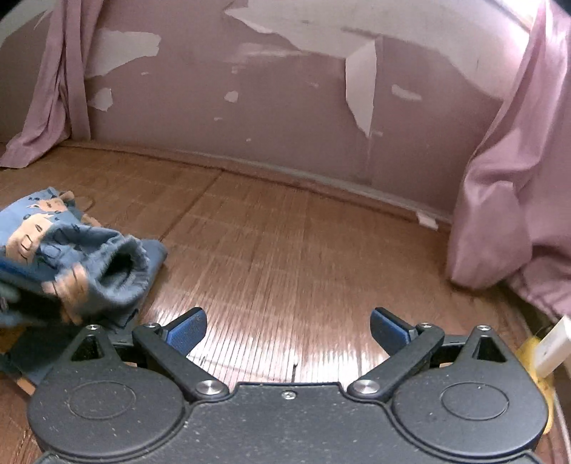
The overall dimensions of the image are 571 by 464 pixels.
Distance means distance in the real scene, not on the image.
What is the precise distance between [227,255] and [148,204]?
14.4 cm

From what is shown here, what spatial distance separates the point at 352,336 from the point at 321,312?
0.122 feet

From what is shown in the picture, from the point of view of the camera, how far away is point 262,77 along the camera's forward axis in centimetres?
43.6

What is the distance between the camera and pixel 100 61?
1.334ft

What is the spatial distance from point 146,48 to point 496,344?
687 millimetres

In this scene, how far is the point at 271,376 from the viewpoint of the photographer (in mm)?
182

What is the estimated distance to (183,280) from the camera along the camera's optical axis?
9.34 inches

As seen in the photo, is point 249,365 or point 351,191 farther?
point 351,191

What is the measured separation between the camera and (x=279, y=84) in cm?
44.1

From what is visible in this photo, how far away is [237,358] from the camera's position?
0.615 ft

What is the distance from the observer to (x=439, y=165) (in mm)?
481

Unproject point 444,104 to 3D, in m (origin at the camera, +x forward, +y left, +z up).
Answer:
(0.409, -0.309, 0.280)

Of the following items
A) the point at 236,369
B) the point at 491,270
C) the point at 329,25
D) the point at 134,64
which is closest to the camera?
the point at 236,369

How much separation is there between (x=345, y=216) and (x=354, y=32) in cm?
35.2

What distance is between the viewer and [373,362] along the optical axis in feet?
0.684

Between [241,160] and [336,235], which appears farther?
[241,160]

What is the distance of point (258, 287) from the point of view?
0.253 meters

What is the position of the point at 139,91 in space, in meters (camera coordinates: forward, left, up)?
(0.455, 0.333, 0.345)

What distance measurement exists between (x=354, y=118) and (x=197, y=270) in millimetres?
399

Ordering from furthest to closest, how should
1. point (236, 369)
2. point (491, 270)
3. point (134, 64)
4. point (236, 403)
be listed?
point (134, 64), point (491, 270), point (236, 369), point (236, 403)

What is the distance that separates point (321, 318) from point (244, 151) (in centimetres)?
40.1

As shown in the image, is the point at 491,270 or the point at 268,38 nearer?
the point at 491,270

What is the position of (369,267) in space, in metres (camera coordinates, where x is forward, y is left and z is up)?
(0.320, -0.100, -0.027)
